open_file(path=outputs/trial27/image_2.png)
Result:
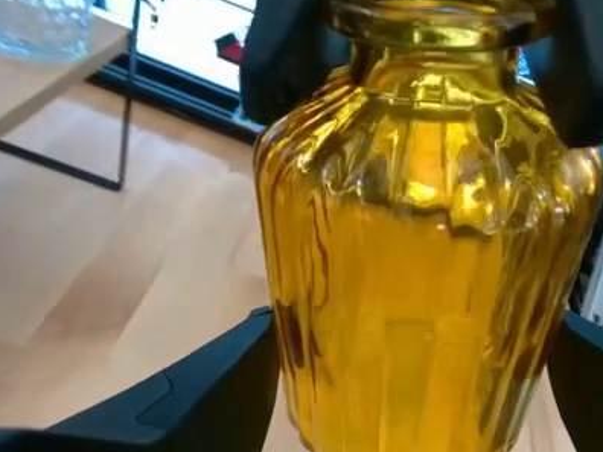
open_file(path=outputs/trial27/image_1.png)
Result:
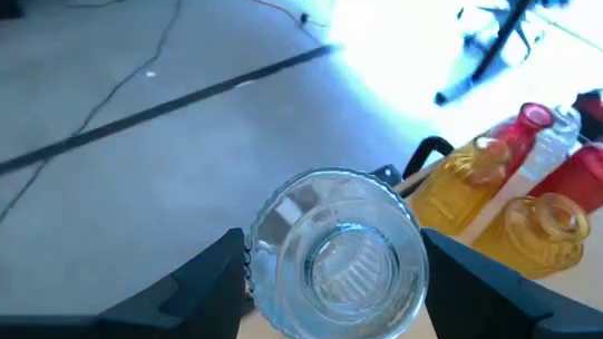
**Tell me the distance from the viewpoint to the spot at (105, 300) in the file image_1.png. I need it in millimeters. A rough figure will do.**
1174 mm

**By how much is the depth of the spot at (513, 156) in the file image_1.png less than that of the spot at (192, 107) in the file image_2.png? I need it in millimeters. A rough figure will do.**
210 mm

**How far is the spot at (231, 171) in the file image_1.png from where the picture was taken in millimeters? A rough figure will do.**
1582 mm

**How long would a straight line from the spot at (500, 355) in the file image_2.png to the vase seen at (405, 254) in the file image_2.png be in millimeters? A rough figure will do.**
26 mm

